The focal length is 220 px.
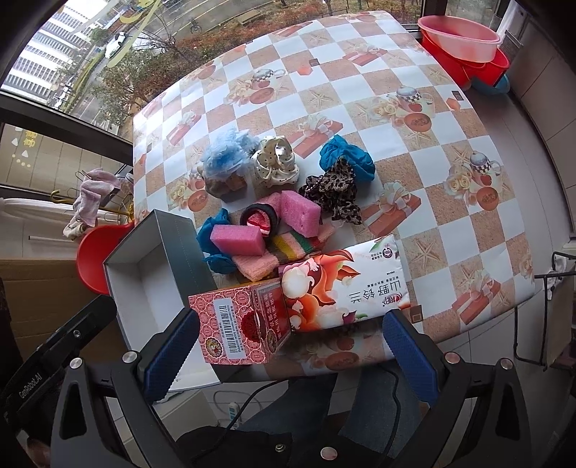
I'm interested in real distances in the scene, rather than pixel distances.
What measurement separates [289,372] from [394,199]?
1.049 feet

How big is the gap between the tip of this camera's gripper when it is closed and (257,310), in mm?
78

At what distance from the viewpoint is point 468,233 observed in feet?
0.870

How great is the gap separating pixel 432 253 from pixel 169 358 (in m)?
0.337

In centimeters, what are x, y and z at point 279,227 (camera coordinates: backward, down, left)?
(-33.7, -2.9, 1.7)

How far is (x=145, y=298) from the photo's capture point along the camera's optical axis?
41.4 cm

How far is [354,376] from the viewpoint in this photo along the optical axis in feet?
2.643

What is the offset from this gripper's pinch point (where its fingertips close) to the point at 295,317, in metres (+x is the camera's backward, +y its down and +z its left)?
(-0.138, 0.052, -0.006)

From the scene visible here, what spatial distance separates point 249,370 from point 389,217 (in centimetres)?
34.5

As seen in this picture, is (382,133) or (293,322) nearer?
(293,322)

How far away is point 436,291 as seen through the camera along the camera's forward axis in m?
0.276

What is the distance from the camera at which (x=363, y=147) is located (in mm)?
316

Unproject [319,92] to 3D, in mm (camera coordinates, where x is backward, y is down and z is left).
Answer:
(-337, -283, -55)

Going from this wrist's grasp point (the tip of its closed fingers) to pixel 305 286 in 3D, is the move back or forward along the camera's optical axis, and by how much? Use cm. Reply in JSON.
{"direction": "forward", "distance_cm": 13.6}

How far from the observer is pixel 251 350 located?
192 millimetres

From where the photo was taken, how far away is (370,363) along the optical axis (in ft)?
0.974

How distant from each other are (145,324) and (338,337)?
0.389m

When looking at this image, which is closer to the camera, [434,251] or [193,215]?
[434,251]

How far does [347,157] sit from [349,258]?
0.131 m

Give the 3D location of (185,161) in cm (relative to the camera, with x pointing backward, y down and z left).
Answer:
(-40.7, -17.8, 22.1)

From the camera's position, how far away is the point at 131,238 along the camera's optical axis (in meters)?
0.331

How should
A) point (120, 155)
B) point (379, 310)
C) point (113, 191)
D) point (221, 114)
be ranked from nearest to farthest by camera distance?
1. point (379, 310)
2. point (221, 114)
3. point (120, 155)
4. point (113, 191)

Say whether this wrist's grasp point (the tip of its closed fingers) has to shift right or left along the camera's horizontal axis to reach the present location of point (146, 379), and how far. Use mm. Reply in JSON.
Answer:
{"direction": "left", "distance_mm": 54}

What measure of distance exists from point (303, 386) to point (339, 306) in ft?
1.309

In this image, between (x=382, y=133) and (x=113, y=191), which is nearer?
(x=382, y=133)

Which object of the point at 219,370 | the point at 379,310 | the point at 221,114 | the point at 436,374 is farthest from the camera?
the point at 221,114

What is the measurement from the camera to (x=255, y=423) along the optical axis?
34.3 centimetres
